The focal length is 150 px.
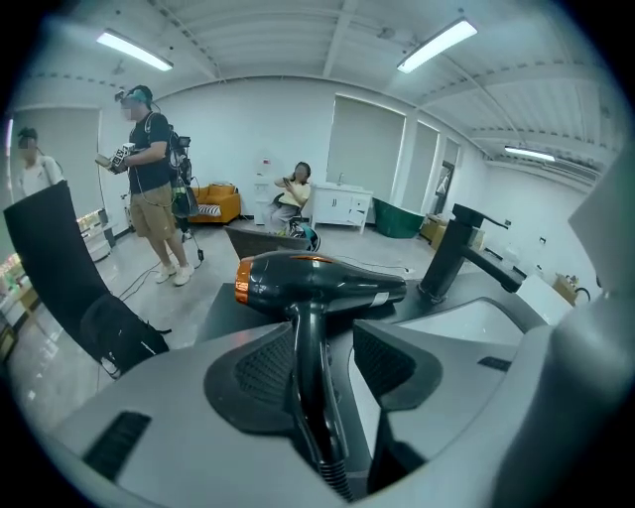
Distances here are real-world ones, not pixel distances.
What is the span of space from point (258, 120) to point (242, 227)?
1877mm

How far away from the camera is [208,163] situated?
2096 mm

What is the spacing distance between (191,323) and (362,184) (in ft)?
10.78

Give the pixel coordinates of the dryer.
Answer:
[317,284]

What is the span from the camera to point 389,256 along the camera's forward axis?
2.04 meters

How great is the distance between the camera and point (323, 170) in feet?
8.42

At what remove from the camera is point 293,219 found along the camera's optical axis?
6.216ft

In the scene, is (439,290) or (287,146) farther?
(287,146)

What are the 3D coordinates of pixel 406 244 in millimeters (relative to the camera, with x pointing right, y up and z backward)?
(1582, 117, -2511)

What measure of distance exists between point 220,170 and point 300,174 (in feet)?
5.23

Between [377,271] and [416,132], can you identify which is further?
[416,132]

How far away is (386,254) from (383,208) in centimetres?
93.5

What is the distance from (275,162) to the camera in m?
2.35

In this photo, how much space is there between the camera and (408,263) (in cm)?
193.2

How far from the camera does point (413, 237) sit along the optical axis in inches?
114.77

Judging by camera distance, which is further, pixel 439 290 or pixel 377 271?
pixel 377 271

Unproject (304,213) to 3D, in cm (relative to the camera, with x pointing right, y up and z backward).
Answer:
(-29.8, 72.5, -285.6)

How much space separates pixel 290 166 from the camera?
2425mm
